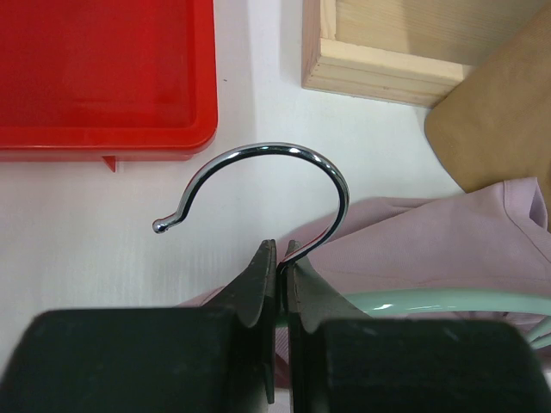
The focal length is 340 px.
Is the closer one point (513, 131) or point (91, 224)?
point (91, 224)

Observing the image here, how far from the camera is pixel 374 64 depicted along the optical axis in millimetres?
274

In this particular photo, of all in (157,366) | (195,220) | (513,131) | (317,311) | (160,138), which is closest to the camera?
(157,366)

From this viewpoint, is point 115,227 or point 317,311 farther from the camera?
point 115,227

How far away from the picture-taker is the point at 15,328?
22.6 cm

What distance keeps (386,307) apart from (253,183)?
0.171 m

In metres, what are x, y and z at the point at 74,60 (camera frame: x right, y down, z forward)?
(-0.165, -0.117, 0.266)

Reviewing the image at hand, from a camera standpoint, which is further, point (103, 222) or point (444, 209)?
point (444, 209)

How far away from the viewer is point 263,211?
280mm

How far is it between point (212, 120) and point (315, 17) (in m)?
0.152

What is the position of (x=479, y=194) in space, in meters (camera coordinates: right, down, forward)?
(0.175, -0.011, 0.293)

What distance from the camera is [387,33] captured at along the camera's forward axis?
1.115ft

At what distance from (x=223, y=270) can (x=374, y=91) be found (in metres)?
0.212

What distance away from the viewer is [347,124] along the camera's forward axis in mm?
314

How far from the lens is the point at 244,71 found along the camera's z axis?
302 millimetres

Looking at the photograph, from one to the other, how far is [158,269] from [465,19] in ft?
1.336

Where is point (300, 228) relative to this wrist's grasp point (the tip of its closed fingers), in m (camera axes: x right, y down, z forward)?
(0.017, -0.001, 0.135)

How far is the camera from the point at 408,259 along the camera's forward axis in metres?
0.244

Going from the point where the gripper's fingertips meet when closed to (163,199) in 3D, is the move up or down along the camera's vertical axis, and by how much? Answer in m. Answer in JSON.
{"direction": "up", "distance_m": 0.025}

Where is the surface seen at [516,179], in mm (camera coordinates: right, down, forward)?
(219, -26, 307)

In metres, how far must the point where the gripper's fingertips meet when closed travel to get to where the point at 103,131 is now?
0.125

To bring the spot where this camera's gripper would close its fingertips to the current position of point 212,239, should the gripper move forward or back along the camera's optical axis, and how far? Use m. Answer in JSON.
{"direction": "forward", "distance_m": 0.117}

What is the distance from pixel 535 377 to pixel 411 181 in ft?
1.009

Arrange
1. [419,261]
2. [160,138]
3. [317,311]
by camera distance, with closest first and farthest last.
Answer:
[317,311]
[160,138]
[419,261]

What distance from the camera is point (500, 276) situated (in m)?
0.241

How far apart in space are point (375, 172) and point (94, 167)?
0.780 ft

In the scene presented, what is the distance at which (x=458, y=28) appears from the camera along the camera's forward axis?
1.188 ft
